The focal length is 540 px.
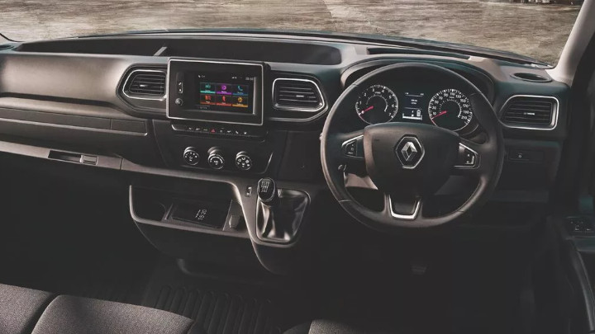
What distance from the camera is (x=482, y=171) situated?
65.5 inches

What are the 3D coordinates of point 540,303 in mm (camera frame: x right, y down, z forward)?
(1031, 583, 2295)

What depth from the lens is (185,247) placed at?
2.40 m

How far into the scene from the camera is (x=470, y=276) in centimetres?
249

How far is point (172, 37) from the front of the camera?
2.42 m

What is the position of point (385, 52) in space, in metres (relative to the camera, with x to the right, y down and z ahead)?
(0.35, -0.45, 2.13)

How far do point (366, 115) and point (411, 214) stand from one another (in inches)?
13.9

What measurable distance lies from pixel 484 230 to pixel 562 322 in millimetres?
445

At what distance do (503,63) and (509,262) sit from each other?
889mm

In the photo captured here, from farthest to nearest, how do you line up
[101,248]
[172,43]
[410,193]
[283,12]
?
1. [283,12]
2. [101,248]
3. [172,43]
4. [410,193]

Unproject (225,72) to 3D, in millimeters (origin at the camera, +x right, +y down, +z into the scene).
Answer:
(-261, -340, 1945)

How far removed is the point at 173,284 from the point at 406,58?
1.59m

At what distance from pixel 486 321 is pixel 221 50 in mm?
1701

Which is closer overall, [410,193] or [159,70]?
[410,193]

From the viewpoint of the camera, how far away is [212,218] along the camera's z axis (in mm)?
2281

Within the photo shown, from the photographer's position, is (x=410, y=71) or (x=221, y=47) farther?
(x=221, y=47)

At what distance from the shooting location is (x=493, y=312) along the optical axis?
2.47 metres

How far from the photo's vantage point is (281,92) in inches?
77.8

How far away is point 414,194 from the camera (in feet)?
5.46

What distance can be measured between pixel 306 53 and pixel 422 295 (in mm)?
1231

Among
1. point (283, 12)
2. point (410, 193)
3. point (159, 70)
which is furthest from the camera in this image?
point (283, 12)

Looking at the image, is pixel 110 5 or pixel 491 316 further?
pixel 110 5

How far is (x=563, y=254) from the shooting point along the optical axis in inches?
80.3
